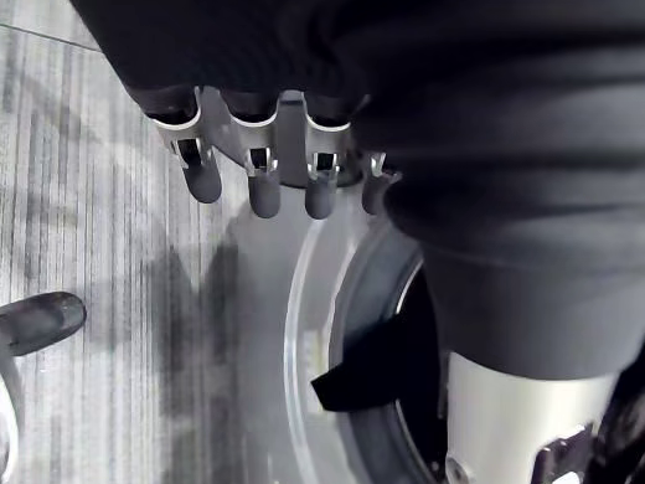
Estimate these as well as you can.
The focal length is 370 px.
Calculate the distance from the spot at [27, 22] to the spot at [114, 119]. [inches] Approximately 6.3 in.
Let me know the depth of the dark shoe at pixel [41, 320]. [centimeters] It's about 43.3 cm away.
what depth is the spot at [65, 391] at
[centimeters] 48.2 cm, roughly.
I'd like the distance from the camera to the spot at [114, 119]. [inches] It's roughly 22.8 in from the lens.
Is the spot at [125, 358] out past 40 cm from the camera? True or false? true
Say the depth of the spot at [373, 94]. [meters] Around 0.068 m.
